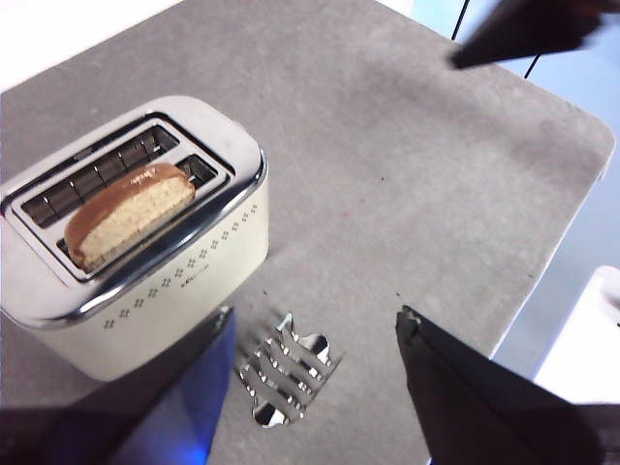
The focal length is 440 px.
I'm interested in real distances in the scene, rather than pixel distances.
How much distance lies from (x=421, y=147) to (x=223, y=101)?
1.081ft

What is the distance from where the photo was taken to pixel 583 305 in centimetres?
56.3

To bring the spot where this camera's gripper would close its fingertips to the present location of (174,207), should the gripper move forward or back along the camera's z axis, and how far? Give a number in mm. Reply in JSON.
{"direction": "forward", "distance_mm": 237}

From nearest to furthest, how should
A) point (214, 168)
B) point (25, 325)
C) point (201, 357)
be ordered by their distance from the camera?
point (201, 357), point (25, 325), point (214, 168)

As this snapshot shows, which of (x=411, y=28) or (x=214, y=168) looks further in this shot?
(x=411, y=28)

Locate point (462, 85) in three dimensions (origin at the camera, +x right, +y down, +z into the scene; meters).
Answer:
(0.260, -0.264, 0.790)

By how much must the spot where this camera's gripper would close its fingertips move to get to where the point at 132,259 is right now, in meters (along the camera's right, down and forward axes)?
(-0.148, -0.006, 0.220)

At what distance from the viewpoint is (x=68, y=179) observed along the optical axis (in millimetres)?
400

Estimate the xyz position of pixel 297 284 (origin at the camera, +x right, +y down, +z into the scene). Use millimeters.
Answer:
(-24, 65, 552)

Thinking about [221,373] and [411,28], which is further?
[411,28]

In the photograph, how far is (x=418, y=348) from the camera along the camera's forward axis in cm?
11.2

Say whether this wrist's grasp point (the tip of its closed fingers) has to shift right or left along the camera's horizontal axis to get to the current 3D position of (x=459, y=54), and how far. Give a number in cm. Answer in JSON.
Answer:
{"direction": "right", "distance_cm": 7.2}

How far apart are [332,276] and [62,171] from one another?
0.318 metres

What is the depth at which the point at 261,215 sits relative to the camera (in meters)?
0.459

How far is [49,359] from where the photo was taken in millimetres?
479

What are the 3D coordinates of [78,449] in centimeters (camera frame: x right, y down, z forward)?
(-3.2, 2.9, 6.0)

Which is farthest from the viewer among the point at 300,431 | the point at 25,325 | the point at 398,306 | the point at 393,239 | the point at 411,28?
the point at 411,28

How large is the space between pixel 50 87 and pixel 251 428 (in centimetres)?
60.2

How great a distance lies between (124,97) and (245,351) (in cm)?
45.7

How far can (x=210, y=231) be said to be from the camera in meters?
0.386

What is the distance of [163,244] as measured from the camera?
36.2 cm

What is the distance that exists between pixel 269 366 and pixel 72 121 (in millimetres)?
474

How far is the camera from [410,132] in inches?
28.21

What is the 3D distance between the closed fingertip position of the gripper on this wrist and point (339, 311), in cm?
41.1

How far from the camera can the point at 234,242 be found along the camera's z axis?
43.9cm

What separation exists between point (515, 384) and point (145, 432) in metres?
0.070

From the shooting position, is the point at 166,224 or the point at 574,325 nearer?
the point at 166,224
